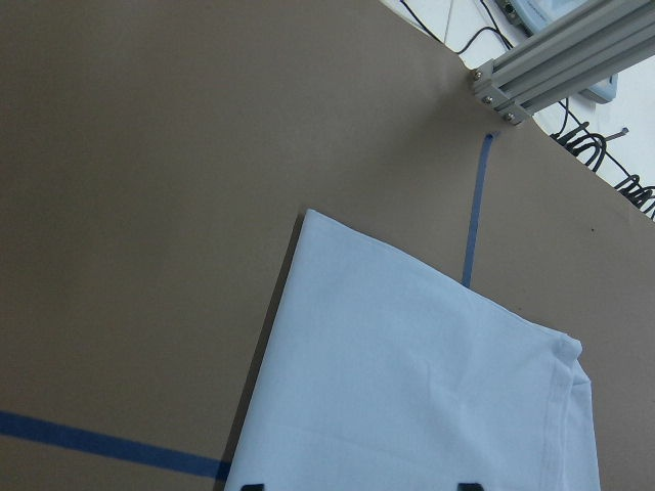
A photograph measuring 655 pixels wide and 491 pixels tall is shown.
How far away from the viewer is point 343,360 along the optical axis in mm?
330

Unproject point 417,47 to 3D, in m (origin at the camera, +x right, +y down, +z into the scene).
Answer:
(0.083, -0.187, 0.442)

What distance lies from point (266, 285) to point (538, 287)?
295 millimetres

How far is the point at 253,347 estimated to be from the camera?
297 millimetres

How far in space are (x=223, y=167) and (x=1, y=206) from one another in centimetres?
12.4

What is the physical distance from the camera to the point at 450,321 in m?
0.393

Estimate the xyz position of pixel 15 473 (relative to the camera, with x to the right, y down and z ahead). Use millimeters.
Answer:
(-146, 105, 220)

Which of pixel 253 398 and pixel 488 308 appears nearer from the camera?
pixel 253 398

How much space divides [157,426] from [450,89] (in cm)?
38.2

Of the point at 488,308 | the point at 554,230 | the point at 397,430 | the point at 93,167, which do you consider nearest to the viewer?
the point at 93,167

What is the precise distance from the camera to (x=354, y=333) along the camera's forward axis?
1.113 feet

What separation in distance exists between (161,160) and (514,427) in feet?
1.162

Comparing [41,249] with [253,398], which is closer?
[41,249]

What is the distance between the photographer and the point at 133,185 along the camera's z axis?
10.91 inches

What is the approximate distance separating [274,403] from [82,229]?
5.95 inches

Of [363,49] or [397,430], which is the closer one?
[397,430]

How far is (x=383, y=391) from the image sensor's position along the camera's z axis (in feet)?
1.125

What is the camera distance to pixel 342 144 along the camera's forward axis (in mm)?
370

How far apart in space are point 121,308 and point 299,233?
0.411 ft

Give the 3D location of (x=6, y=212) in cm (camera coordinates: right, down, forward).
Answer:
(-16.3, -1.8, 24.0)

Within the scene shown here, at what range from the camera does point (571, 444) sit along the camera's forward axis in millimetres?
445

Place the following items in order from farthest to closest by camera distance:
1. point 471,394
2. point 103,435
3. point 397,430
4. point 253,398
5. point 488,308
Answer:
point 488,308 > point 471,394 > point 397,430 > point 253,398 > point 103,435

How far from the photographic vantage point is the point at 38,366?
0.234 m
